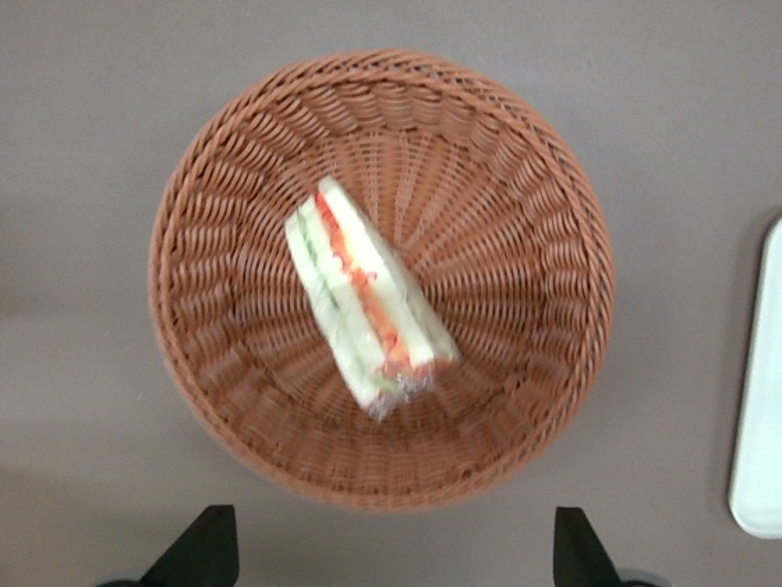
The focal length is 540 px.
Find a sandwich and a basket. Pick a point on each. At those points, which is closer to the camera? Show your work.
Sandwich: pixel (364, 310), depth ≈ 29.0 cm
Basket: pixel (549, 209), depth ≈ 34.5 cm
Depths: 29.0 < 34.5
Closer to the camera: sandwich
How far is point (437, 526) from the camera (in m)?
0.444
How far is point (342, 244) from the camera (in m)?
0.315
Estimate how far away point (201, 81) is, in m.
0.356
